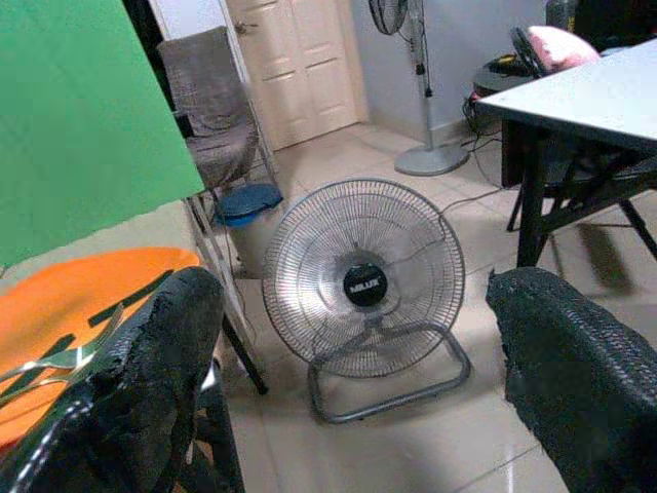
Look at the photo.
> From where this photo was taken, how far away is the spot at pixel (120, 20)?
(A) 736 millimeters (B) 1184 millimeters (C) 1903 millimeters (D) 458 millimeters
D
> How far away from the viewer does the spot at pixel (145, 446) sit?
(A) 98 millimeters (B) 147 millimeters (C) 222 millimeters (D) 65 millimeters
D
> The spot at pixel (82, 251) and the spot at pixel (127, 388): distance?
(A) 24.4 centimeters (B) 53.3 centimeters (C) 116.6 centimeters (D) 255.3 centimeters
B
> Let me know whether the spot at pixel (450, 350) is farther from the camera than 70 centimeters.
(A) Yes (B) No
A
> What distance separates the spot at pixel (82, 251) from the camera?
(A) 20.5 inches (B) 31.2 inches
A
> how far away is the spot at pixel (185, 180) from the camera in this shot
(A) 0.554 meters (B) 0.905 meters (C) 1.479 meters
A
